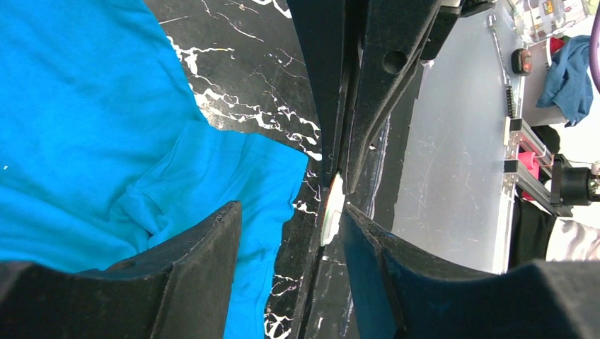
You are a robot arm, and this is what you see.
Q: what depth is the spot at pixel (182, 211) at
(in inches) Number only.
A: 9.8
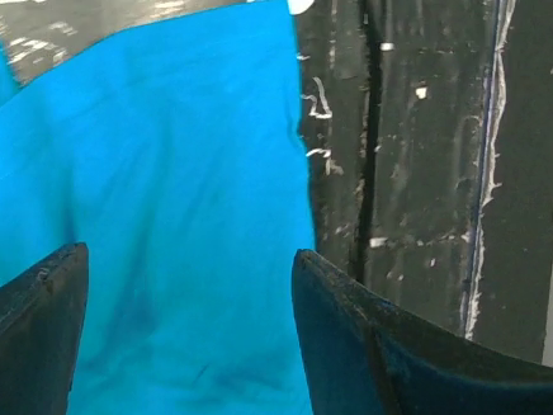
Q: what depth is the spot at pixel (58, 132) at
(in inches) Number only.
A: 7.8
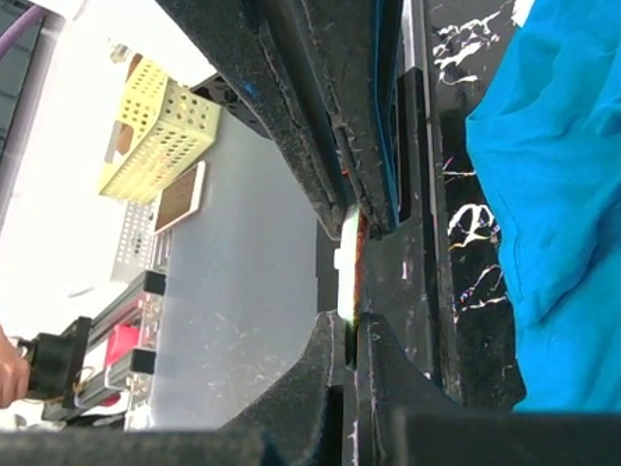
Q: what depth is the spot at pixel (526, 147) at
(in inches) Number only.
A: 12.9
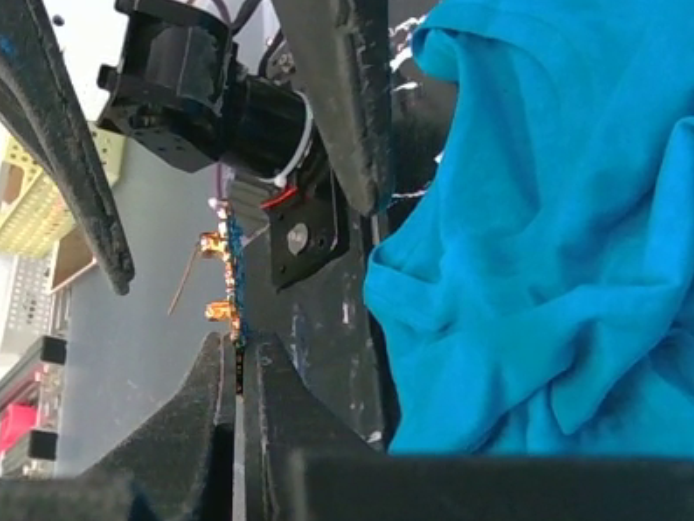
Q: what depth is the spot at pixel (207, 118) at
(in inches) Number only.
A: 16.8
